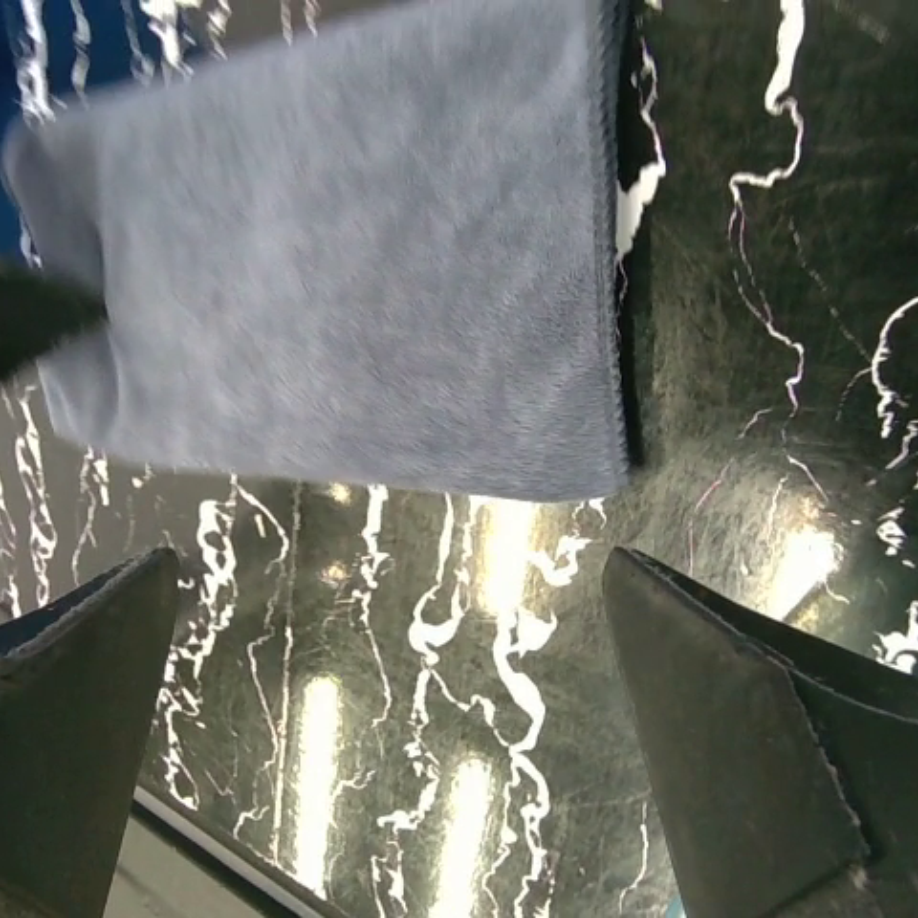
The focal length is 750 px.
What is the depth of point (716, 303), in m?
0.229
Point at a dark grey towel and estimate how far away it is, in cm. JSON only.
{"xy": [345, 234], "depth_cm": 29.7}
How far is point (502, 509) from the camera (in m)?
0.287
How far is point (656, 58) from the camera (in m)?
0.224
